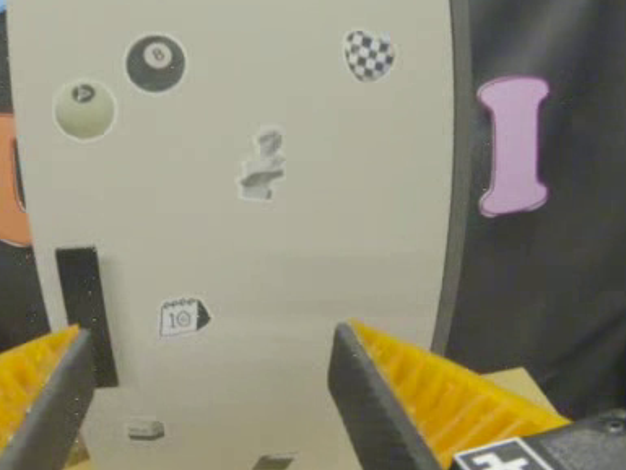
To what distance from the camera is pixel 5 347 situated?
0.931 metres

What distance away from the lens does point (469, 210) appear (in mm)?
1028

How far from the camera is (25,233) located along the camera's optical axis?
0.851 m

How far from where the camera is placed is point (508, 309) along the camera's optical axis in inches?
44.54

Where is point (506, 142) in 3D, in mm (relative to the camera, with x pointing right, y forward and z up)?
(387, 969, 186)

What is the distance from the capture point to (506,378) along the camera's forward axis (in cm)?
102.6

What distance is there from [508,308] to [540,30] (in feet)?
2.204

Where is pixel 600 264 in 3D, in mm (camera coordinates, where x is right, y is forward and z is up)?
(678, 1090, -116)

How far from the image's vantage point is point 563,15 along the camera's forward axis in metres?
0.860

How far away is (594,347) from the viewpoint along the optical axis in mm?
1188

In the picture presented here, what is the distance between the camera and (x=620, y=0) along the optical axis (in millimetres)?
843

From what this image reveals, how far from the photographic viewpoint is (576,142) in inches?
38.32

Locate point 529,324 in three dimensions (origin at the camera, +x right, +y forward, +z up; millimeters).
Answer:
(517, 1153, -263)
